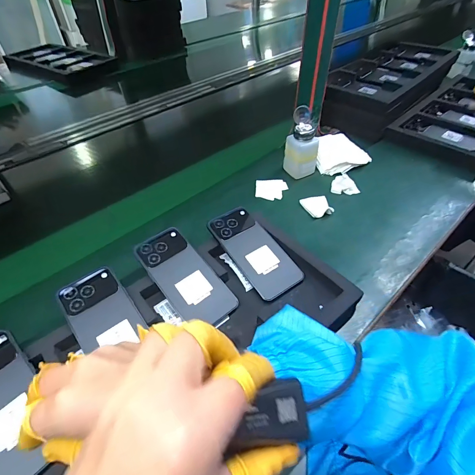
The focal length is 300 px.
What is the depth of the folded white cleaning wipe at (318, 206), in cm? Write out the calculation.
Endpoints: (302, 208), (333, 208)
True span ≈ 5.8 cm
Span in pixels = 333 − 302 = 31 px
Depth = focal length × true span ÷ span in pixels = 300 × 5.8 ÷ 31 = 56.1 cm
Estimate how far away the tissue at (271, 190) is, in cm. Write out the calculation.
Endpoints: (255, 189), (288, 189)
True span ≈ 6.8 cm
Span in pixels = 288 − 255 = 33 px
Depth = focal length × true span ÷ span in pixels = 300 × 6.8 ÷ 33 = 61.8 cm
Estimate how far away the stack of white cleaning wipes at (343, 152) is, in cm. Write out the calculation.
Endpoints: (316, 158), (371, 158)
True span ≈ 12.4 cm
Span in pixels = 371 − 316 = 55 px
Depth = focal length × true span ÷ span in pixels = 300 × 12.4 ÷ 55 = 67.6 cm
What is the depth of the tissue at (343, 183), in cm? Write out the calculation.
Endpoints: (330, 191), (360, 191)
True span ≈ 6.0 cm
Span in pixels = 360 − 330 = 30 px
Depth = focal length × true span ÷ span in pixels = 300 × 6.0 ÷ 30 = 60.0 cm
